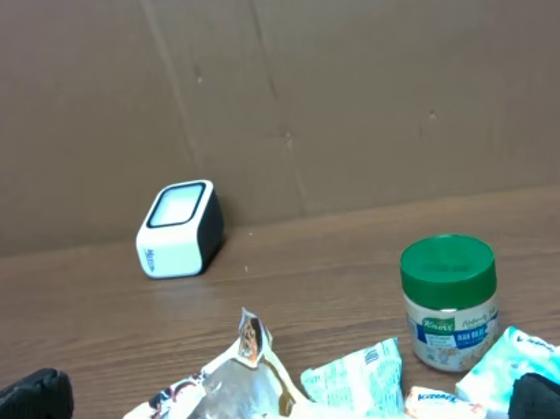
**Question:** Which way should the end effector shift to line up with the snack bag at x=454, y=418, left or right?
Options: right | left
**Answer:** right

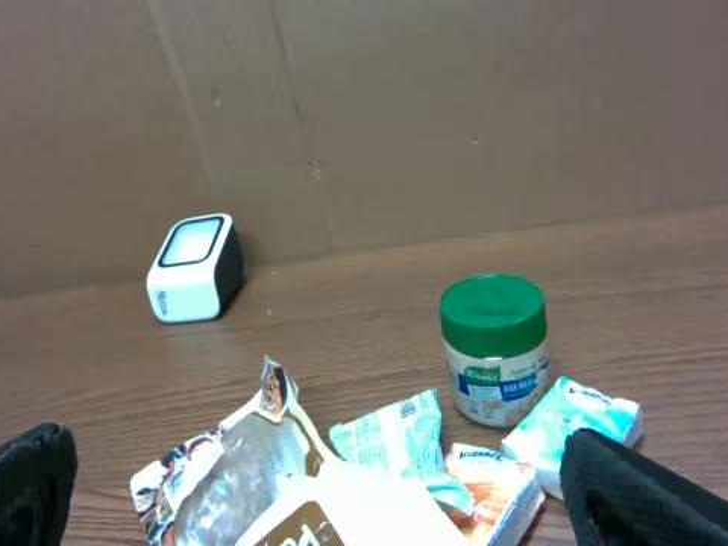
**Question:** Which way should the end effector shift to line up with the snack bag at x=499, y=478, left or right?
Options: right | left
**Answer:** right

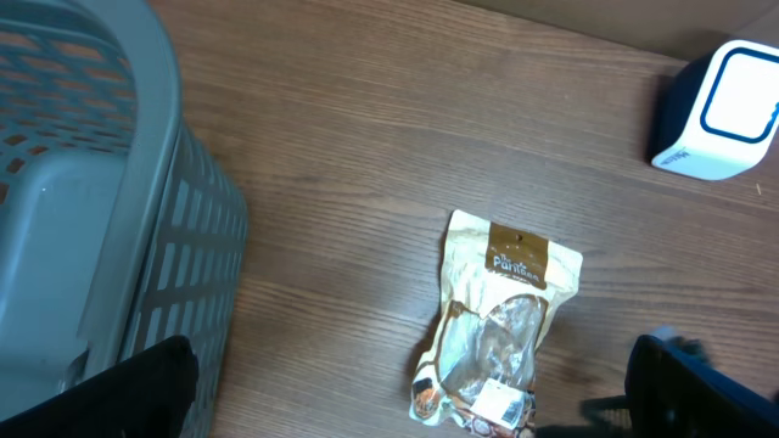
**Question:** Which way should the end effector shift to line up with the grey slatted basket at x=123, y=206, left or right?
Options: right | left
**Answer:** left

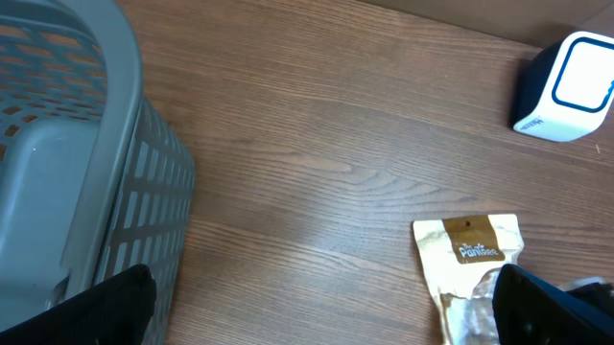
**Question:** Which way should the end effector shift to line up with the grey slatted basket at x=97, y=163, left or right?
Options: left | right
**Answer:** left

